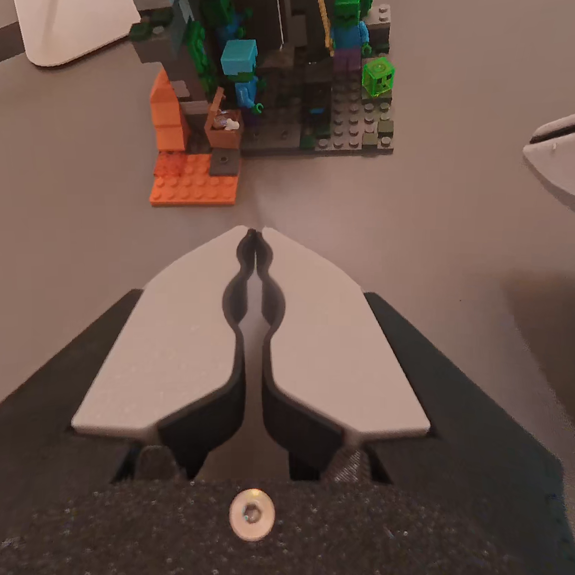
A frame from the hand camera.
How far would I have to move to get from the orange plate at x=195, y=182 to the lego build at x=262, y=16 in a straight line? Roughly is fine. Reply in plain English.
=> The real-world distance between the orange plate at x=195, y=182 and the lego build at x=262, y=16 is approximately 10 cm.
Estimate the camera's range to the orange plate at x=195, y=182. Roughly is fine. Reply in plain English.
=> Along the camera's viewing axis, the orange plate at x=195, y=182 is 20 cm out.
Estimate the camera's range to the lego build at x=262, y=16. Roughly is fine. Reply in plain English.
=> The camera depth at the lego build at x=262, y=16 is 20 cm.
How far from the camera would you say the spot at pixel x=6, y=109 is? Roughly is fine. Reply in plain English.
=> The depth of the spot at pixel x=6, y=109 is 24 cm.
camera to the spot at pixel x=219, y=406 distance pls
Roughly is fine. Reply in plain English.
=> The camera is separated from the spot at pixel x=219, y=406 by 7 cm.
